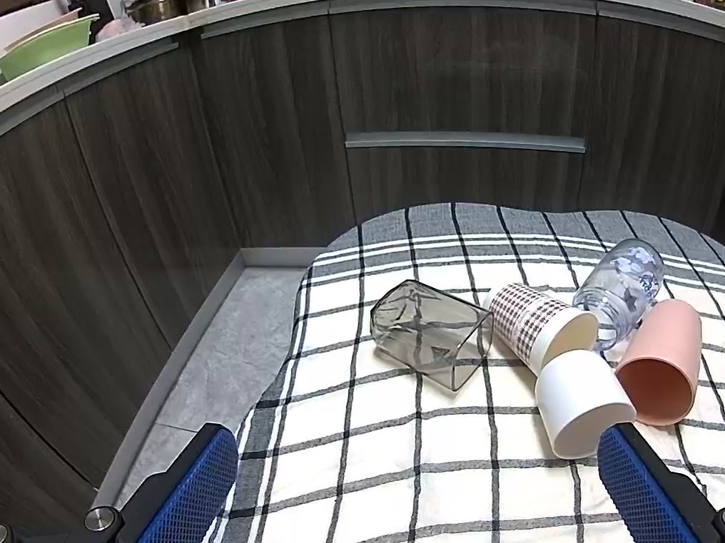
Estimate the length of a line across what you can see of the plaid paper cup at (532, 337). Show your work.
Real span: about 6.0 cm
Edge pixels: (522, 360), (552, 296)
Span in pixels = sqrt((552 - 522)^2 + (360 - 296)^2) = 71 px
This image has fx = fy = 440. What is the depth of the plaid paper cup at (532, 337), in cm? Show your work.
Distance from the camera = focal length * real span / span in pixels = 440 * 6.0 / 71 = 37.2 cm
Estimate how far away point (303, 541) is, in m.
0.27
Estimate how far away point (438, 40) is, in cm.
83.4
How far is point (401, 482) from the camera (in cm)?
30.6
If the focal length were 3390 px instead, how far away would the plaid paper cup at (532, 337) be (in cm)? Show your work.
Distance from the camera = focal length * real span / span in pixels = 3390 * 6.0 / 71 = 286.5 cm
